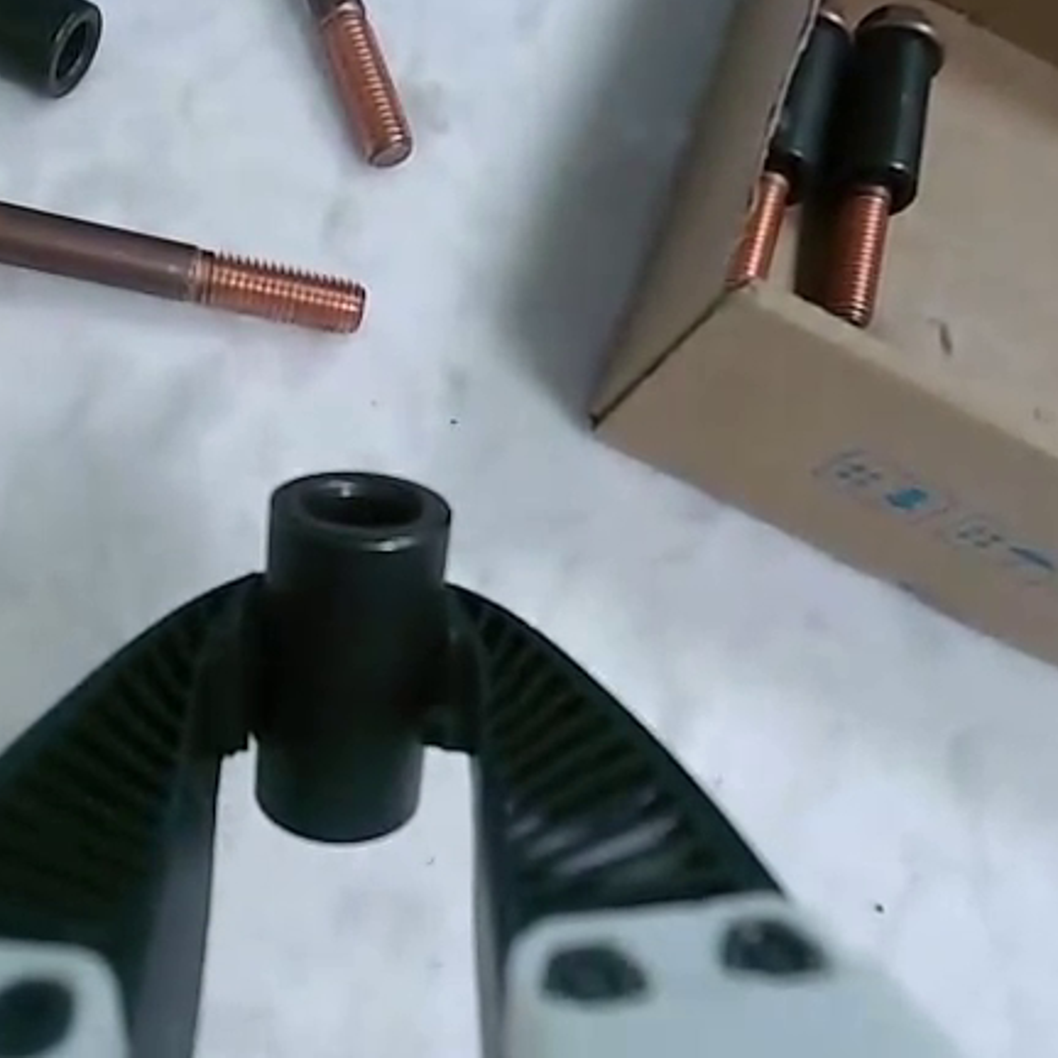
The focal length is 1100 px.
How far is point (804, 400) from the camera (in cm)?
16.0
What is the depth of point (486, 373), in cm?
19.1
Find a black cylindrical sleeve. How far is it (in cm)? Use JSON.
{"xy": [356, 718], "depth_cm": 12.1}
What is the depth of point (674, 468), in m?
0.19
